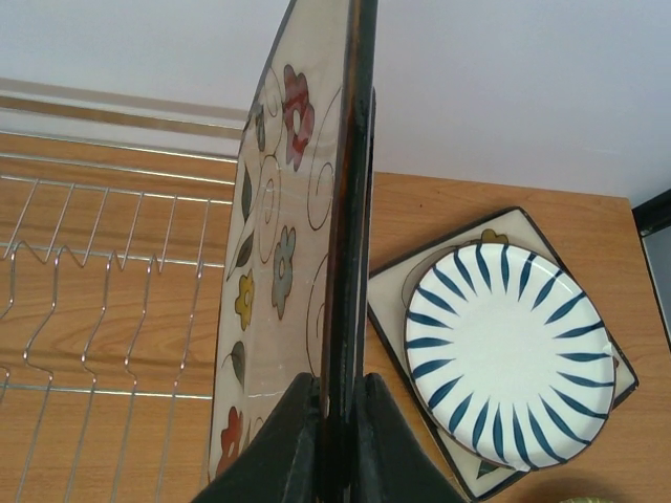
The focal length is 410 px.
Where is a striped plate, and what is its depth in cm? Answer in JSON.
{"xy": [511, 362], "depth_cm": 37.5}
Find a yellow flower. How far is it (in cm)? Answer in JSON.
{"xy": [245, 298], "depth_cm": 20.1}
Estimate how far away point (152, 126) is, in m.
0.382
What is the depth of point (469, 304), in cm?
38.9
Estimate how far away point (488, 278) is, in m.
0.402
